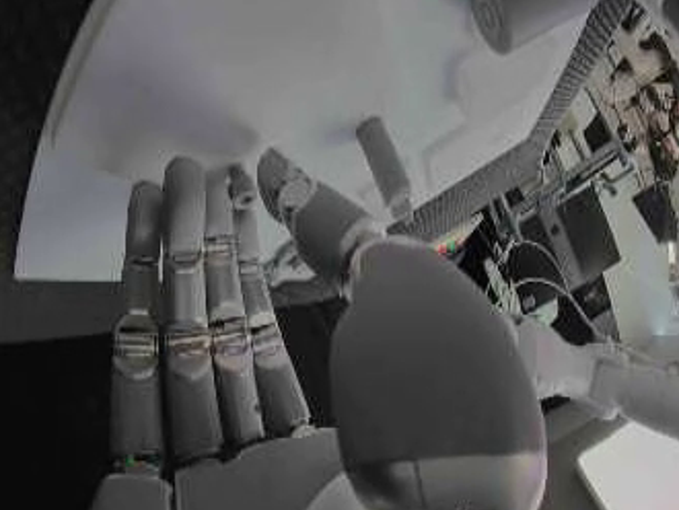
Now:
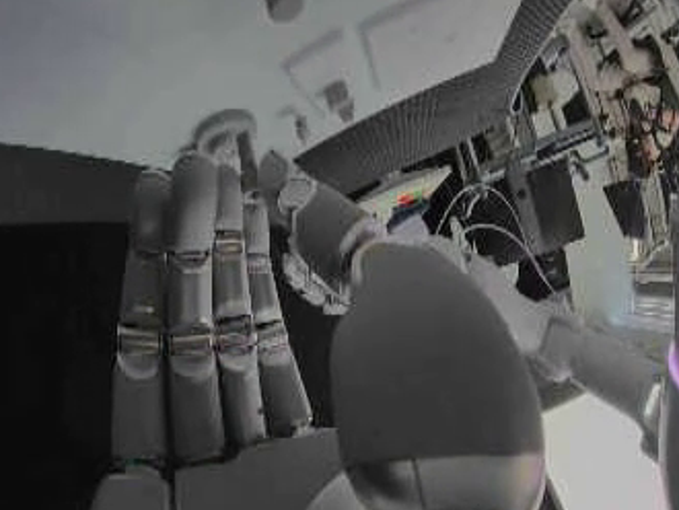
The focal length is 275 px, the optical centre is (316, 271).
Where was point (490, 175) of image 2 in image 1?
[522, 216]
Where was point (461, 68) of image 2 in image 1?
[498, 151]
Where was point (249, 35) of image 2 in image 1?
[331, 177]
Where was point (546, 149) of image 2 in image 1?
[574, 179]
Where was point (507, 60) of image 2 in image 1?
[537, 132]
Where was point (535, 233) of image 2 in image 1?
[573, 268]
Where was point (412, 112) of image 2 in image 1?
[454, 192]
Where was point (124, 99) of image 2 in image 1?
hidden
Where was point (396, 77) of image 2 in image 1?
[443, 175]
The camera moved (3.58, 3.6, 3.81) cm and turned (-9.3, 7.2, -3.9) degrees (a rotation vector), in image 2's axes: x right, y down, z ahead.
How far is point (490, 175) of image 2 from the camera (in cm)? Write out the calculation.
In image 1: (522, 216)
Lens distortion: too large to triangulate
Depth by eye ≈ 105.7 cm
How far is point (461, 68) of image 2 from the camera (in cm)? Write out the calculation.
In image 1: (498, 151)
Lens distortion: too large to triangulate
Depth by eye ≈ 27.9 cm
